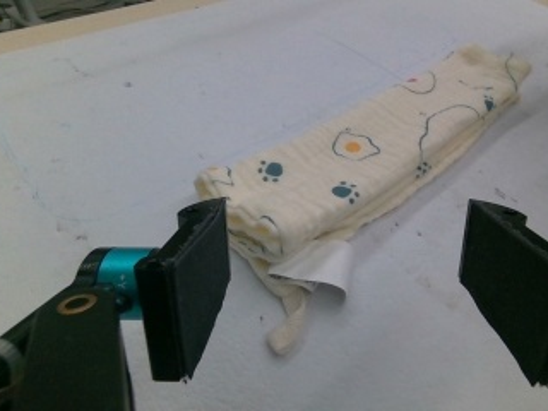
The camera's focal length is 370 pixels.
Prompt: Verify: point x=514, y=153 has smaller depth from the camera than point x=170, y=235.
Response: no

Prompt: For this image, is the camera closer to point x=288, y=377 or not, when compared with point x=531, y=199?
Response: yes

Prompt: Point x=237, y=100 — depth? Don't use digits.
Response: twenty-nine centimetres

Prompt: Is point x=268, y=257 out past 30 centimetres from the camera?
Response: no

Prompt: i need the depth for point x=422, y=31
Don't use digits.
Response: thirty-nine centimetres

